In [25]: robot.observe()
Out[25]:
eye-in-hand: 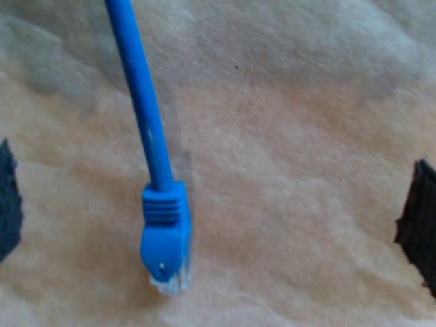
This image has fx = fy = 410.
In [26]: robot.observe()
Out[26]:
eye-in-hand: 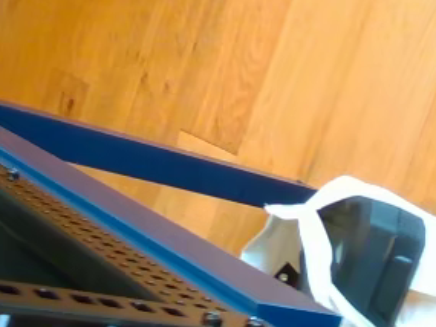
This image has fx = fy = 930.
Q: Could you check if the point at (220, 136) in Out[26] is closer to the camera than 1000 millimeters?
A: No.
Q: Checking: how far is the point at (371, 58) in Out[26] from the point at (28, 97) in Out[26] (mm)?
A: 971
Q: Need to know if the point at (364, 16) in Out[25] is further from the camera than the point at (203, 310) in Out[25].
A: No.
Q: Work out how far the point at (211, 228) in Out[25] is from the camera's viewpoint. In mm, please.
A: 141
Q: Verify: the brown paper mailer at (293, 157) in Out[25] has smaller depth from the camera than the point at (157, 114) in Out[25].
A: No.
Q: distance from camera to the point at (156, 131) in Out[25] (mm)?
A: 115
